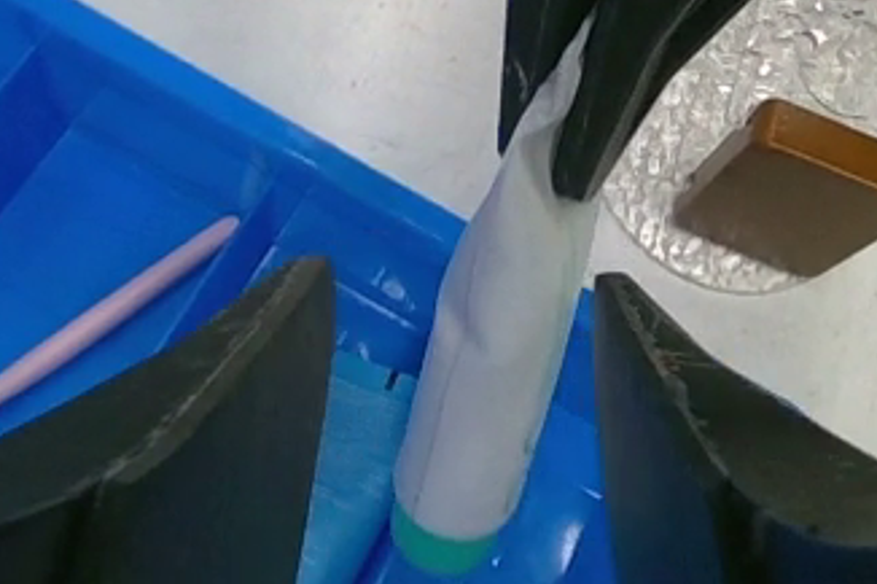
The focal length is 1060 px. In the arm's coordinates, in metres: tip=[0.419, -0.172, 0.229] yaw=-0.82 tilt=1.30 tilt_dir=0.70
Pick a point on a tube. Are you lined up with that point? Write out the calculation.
Tube: pixel (493, 372)
Where the gripper would land if lowered straight down: (362, 471)
Gap right in the picture ≈ 0.017 m
Gap up in the picture ≈ 0.003 m
Picture right, in the arm's axes = (cos(yaw), sin(yaw)) = (cos(-0.82), sin(-0.82)) = (0.682, -0.731)
Picture up, in the arm's axes = (-sin(yaw), cos(yaw)) = (0.731, 0.682)
Move = gap right · picture right + gap up · picture up = 0.017 · (0.682, -0.731) + 0.003 · (0.731, 0.682) = (0.014, -0.010) m
Goal = tip + move = (0.419, -0.172) + (0.014, -0.010) = (0.433, -0.182) m
Distance to move = √(0.014² + (-0.010)²) = 0.017 m
Lined up (within 0.02 m)? 0.017 < 0.02, so yes
